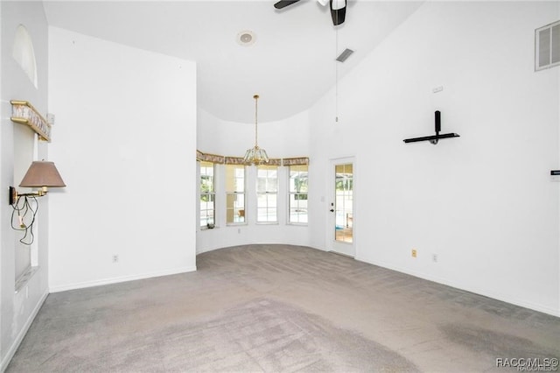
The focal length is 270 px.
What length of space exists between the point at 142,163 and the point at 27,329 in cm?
240

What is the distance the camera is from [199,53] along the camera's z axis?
450 cm

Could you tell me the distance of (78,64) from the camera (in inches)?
150

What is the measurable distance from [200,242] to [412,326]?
4.56m

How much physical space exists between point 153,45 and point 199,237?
3.79 metres

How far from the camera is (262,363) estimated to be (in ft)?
7.06

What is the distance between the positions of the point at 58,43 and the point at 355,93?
487cm

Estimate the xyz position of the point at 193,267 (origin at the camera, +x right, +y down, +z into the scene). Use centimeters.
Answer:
(-150, 141, 469)

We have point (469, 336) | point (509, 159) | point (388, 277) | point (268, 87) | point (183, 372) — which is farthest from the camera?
point (268, 87)

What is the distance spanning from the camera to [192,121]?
4656 mm

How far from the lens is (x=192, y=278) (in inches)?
168

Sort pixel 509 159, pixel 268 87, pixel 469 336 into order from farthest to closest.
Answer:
pixel 268 87, pixel 509 159, pixel 469 336

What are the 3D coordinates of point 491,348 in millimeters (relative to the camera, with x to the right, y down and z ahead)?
(1865, 1425, 2375)

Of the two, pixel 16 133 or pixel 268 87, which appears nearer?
pixel 16 133

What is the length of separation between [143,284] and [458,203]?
4.73m

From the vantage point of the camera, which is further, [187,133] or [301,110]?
[301,110]

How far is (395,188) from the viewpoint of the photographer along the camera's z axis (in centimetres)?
469

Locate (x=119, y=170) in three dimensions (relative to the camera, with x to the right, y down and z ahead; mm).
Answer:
(-2431, -245, 4074)

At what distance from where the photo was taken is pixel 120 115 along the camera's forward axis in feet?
13.3

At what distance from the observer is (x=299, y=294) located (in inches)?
141

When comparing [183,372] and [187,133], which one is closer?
[183,372]

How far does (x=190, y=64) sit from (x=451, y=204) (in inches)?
187

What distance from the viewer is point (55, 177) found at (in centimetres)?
267
